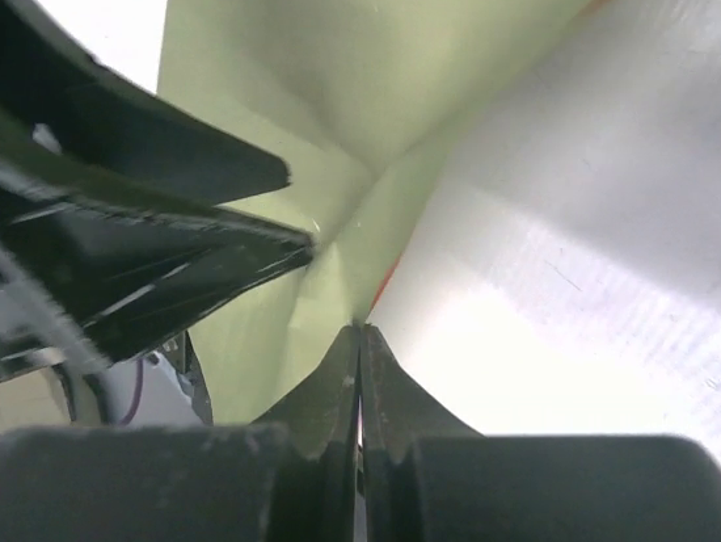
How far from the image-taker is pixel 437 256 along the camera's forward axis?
208mm

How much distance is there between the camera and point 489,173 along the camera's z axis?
0.178m

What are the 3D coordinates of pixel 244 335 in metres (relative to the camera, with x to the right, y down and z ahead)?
(-0.075, 0.041, 0.329)

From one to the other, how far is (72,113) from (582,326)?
188mm

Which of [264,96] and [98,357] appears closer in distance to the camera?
[98,357]

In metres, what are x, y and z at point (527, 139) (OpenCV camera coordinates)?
(0.054, -0.042, 0.164)

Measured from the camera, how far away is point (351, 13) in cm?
19.5

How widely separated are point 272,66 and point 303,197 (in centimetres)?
6.2

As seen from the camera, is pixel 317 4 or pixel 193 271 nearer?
pixel 193 271

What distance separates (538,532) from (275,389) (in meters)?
0.305

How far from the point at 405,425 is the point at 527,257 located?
0.117 m

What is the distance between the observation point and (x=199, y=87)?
0.925 feet

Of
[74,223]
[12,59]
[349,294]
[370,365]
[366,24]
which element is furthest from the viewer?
[349,294]

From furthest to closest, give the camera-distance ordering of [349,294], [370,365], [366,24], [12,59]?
[349,294], [366,24], [12,59], [370,365]

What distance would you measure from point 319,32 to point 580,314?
150mm

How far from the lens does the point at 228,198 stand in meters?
0.215

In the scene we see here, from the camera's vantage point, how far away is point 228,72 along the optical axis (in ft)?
0.860

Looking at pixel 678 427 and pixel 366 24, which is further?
pixel 366 24

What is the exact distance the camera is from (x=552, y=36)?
148 millimetres

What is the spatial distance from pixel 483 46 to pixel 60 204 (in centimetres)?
13.1

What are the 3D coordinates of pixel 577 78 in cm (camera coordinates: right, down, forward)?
(6.3, -5.6, 14.7)

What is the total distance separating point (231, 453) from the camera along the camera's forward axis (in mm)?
32

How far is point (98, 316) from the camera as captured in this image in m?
0.154
